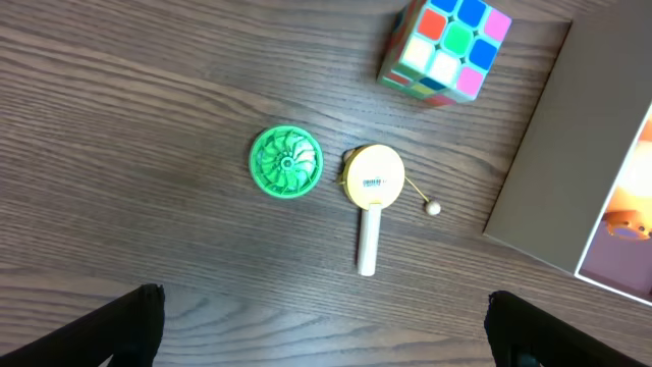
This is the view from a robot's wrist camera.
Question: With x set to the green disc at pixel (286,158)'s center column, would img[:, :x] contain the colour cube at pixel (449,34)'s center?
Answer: no

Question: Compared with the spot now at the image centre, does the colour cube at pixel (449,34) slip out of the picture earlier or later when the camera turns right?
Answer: later

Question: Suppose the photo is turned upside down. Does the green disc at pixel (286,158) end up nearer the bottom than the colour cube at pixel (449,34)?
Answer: no

